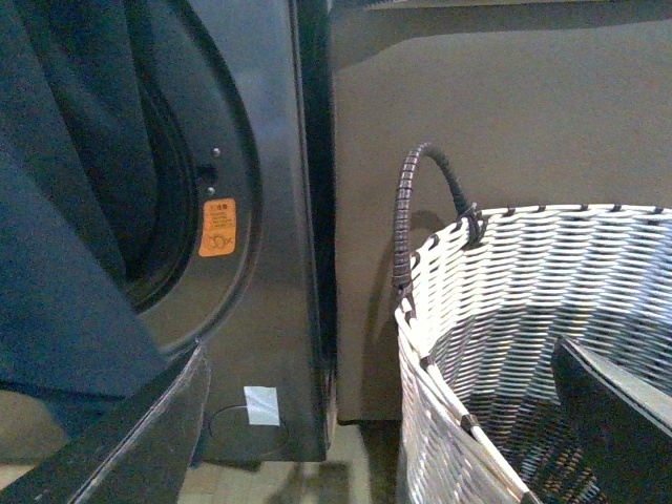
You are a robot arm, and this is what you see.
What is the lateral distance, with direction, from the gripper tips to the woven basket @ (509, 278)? Approximately 16.8 centimeters right.
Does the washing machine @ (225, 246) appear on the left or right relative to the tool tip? Easy: left.
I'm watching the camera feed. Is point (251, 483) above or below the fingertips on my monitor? Point (251, 483) appears below the fingertips in the 2D image.
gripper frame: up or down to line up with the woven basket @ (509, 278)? In the tool frame, pointing straight at the woven basket @ (509, 278) requires the gripper to move down.
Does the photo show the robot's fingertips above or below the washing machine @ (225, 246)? In the photo, the robot's fingertips are below the washing machine @ (225, 246).
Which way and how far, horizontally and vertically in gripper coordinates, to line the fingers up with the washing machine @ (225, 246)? Move the gripper 12.3 centimeters left and 13.5 centimeters down.
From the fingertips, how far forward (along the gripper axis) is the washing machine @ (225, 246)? Close to 30.0 centimeters.
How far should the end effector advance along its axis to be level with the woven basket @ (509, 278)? It's 28.4 centimeters.
